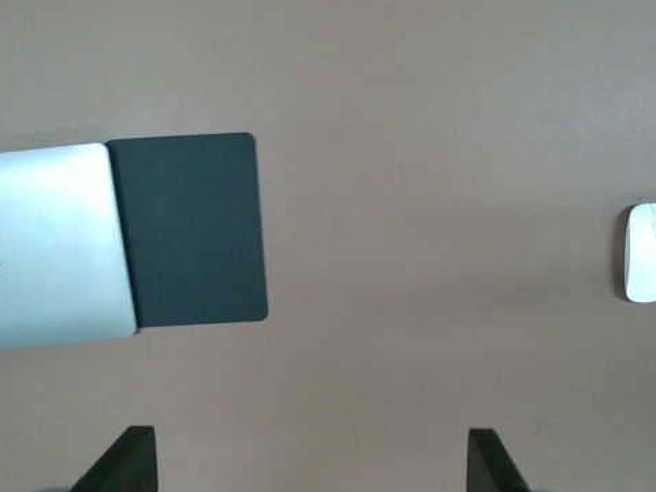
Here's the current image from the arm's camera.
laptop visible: Yes.
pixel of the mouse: (652,253)
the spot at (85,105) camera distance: 56.5 cm.
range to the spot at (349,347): 60.5 cm.
